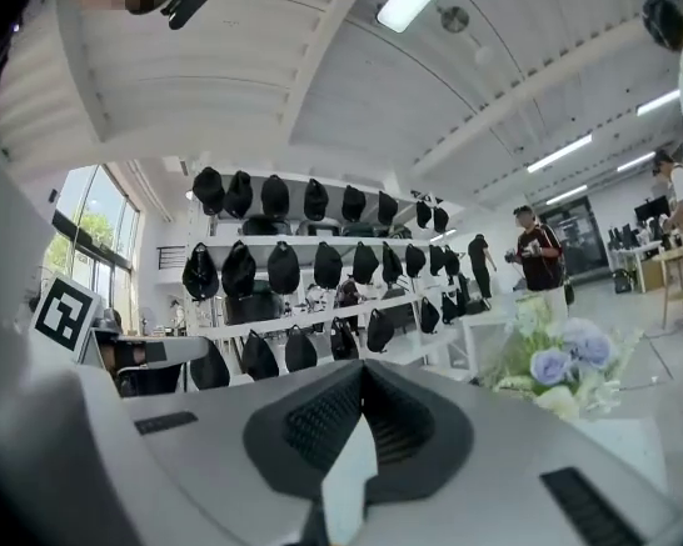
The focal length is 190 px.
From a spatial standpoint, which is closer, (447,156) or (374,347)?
(374,347)

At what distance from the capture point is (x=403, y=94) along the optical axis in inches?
53.08

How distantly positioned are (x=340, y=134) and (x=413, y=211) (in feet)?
3.967

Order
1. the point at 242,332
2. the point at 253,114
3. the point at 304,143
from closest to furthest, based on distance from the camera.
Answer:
the point at 242,332
the point at 253,114
the point at 304,143

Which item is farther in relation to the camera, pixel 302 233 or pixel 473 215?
pixel 473 215

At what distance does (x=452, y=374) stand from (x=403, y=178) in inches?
96.12

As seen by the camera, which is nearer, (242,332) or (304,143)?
(242,332)

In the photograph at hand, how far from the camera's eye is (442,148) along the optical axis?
1.970 m

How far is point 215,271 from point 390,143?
2.346 m

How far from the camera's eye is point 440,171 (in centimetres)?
258.2

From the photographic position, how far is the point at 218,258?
0.888 meters

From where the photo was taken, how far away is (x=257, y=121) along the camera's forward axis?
4.926ft

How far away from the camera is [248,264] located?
811 millimetres

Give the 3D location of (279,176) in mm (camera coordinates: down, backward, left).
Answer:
(-556, -1014, 369)

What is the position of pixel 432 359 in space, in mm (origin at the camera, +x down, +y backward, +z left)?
(972, -1850, -988)

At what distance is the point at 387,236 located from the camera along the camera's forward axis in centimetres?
162.9

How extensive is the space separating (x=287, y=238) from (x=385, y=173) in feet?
6.206

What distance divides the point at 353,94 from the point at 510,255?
2.296 m

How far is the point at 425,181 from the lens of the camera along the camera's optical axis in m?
2.609

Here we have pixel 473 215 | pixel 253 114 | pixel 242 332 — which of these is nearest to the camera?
pixel 242 332

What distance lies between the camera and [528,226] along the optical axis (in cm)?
140.4

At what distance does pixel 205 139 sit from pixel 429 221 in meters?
2.256

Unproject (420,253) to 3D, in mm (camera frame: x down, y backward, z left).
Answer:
(-145, -1284, -573)
